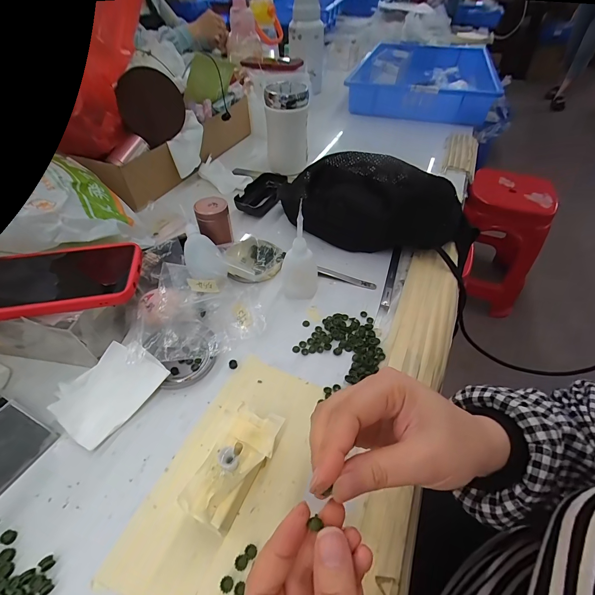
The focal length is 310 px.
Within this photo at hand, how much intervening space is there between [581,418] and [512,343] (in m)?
1.398

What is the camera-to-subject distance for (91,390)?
30.0 cm

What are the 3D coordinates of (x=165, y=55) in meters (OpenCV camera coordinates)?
(-0.278, -0.508, 0.659)

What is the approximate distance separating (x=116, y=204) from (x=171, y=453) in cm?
32.4

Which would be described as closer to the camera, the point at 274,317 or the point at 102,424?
the point at 102,424

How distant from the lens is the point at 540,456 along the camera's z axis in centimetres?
21.5

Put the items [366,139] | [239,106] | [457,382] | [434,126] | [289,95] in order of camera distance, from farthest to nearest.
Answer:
[457,382] > [366,139] > [434,126] > [239,106] > [289,95]

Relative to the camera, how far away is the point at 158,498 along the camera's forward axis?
25.1 centimetres

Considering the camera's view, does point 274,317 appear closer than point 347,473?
No

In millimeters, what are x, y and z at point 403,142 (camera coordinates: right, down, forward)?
(327, -475, 965)

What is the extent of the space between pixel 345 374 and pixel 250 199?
0.377 meters

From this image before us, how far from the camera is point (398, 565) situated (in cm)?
22.4

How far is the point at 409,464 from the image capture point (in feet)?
0.569

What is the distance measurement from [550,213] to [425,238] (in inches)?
38.82

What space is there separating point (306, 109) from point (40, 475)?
1.932 ft

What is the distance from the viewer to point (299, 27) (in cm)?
83.7

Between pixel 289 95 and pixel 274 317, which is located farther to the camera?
pixel 289 95

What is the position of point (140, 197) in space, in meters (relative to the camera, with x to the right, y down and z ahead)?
(-0.255, -0.162, 0.510)

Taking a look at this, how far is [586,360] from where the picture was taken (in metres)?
1.361

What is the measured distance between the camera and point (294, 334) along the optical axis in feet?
1.170

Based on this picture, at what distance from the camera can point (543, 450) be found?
0.707ft

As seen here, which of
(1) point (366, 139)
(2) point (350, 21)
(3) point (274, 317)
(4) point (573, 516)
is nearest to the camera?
(4) point (573, 516)

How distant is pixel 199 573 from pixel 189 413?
0.386ft
